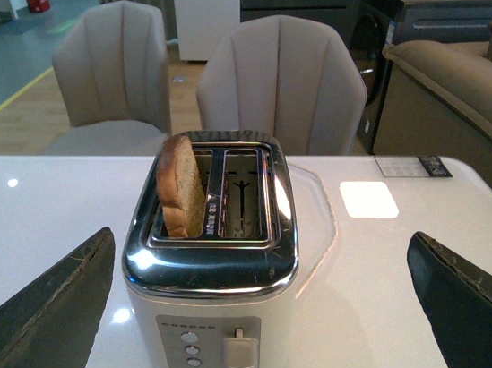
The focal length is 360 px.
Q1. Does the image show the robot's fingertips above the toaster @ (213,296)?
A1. Yes.

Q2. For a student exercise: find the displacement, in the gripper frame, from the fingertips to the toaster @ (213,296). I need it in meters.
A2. Estimate: 0.022 meters left, 0.152 meters down and 0.106 meters forward.

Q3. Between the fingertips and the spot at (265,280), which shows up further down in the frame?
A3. The spot at (265,280) is further down in the frame.

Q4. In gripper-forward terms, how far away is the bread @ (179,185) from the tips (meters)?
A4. Approximately 0.199 meters.

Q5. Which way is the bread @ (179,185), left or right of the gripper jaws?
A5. Left for the bread @ (179,185).

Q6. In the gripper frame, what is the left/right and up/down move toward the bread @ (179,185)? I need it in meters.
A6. The sideways and vertical offset from the gripper's axis to the bread @ (179,185) is 0.056 meters left and 0.114 meters down.

